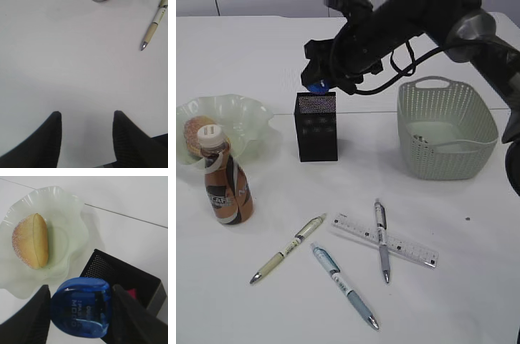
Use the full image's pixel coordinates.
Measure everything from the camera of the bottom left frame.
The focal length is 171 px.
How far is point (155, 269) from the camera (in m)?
0.252
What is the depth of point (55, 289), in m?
0.315
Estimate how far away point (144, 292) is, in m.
0.241
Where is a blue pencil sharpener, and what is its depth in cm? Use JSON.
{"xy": [81, 306], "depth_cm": 10.2}
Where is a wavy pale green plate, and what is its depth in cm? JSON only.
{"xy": [70, 218], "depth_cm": 34.0}
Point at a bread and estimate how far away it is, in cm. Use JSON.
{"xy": [32, 240], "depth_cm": 31.5}
